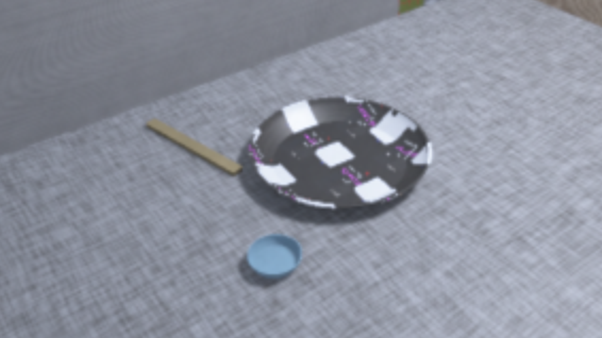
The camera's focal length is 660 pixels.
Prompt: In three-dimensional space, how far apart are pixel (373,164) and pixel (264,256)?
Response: 7.3 inches

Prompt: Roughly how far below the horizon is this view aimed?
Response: 39°

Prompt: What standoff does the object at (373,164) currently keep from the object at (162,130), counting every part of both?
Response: 0.6 inches

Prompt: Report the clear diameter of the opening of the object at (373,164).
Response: 8.0 inches

